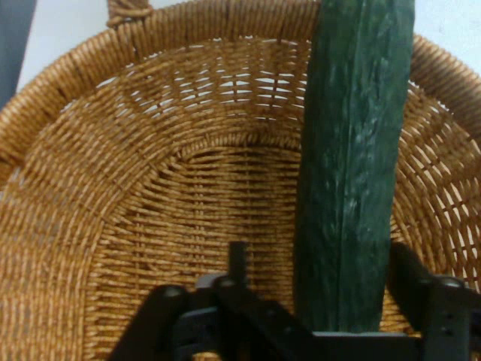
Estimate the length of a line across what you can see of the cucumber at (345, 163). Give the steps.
Actual size ~ 3.6 cm
Edges: (301, 159), (395, 168)
Size in the image = sqrt((395 - 301)**2 + (168 - 159)**2) = 94 px
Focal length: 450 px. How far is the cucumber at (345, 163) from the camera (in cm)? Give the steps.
Distance = focal length * actual size / size in the image = 450 * 3.6 / 94 = 17.2 cm
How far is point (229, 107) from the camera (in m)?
0.259
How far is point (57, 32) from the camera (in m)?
0.313
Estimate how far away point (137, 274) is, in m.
0.251
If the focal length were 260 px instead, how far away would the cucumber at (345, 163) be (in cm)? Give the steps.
Distance = focal length * actual size / size in the image = 260 * 3.6 / 94 = 10.0 cm
